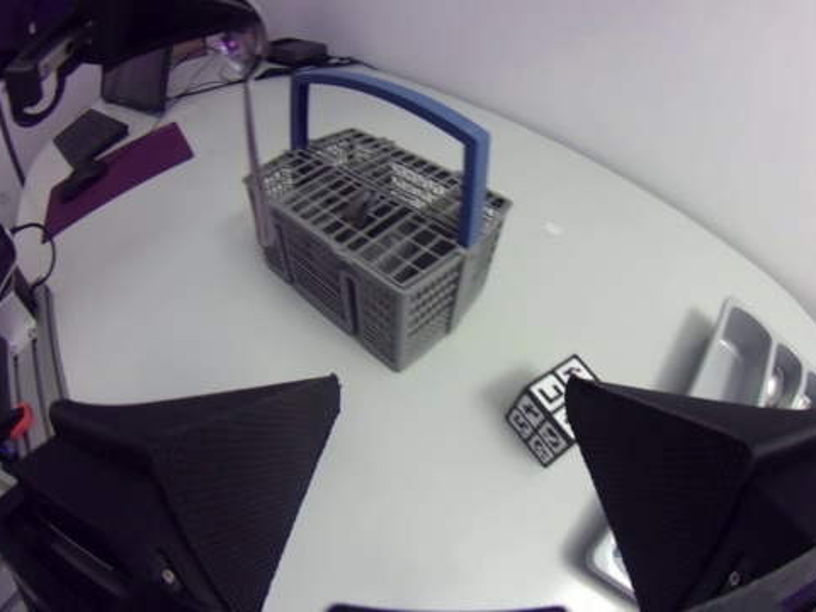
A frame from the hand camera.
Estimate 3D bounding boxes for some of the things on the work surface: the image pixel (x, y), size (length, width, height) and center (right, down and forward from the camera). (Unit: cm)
gray cutlery basket: [395, 247], [28.5, 18.7, 15.9], [-4.7, -10.0, 37.8] cm

